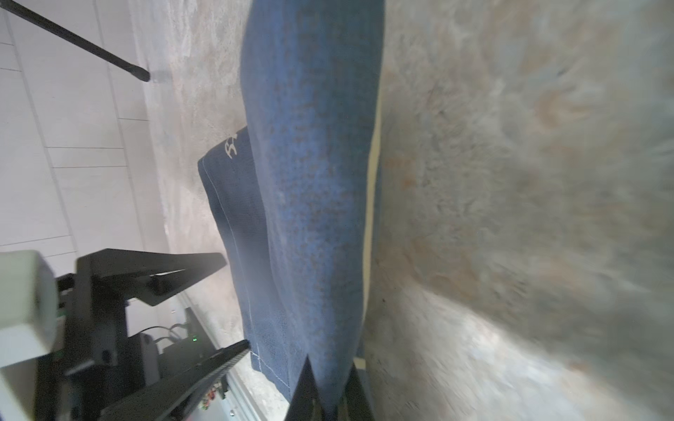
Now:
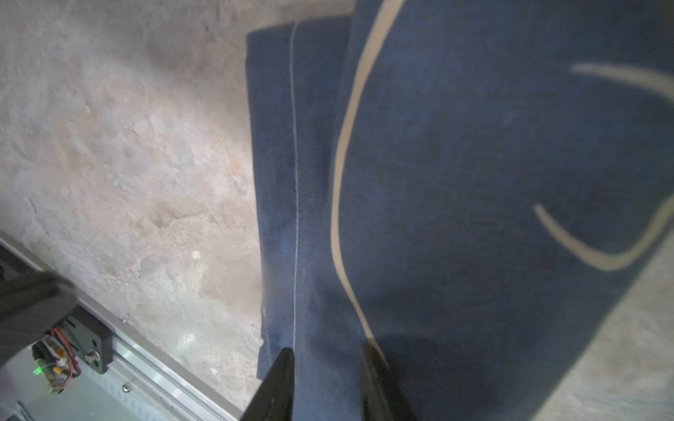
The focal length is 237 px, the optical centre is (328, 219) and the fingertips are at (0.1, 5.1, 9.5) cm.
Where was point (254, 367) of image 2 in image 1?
[278, 399]
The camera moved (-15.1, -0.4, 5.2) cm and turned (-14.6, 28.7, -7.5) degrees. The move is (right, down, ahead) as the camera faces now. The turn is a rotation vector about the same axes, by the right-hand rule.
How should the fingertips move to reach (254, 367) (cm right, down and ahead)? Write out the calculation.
In image 1: (278, 399)
Lens distortion: small
Corrected for the turn = (278, 399) rotated by (14.6, -28.7, 7.5) degrees = (123, 336)
Disparity in x = 123 − 254 = -131 px
Pixels from centre = 123 − 328 = -205 px
Depth = (focal length × move right − pixels from centre × move ahead) / disparity = (237 × (-15.1) − (-205) × 5.2) / (-131) = (-3578.7 − (-1066)) / (-131) = -2512.7 / (-131) = 19.2 cm
Right of the camera ≈ -6.0 cm
Down from the camera ≈ 11.2 cm
Offset = (right, down, depth) − fingertips = (-6.0, 11.2, 19.2) − (0.1, 5.1, 9.5) = (-6.1, 6.1, 9.7) cm
Between the fingers? no
